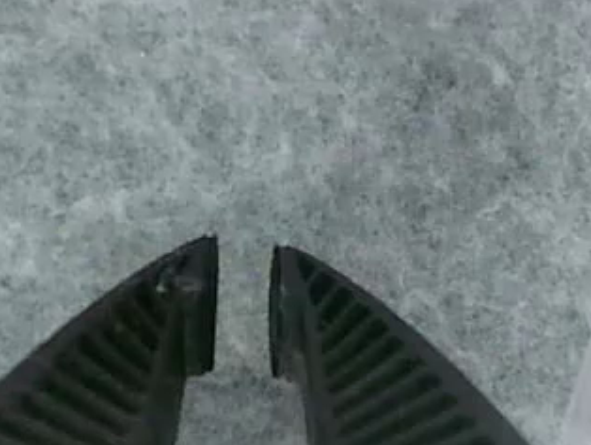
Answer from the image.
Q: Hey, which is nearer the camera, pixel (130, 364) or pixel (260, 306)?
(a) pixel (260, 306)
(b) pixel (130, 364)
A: b
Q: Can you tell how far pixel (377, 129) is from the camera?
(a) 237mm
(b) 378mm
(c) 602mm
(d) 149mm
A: d
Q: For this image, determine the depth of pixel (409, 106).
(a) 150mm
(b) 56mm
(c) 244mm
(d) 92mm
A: a
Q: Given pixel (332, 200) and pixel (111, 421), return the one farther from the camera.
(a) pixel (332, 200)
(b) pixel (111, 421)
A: a
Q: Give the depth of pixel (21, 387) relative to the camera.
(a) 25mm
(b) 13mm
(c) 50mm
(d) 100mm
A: d
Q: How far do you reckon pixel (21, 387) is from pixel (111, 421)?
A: 12mm
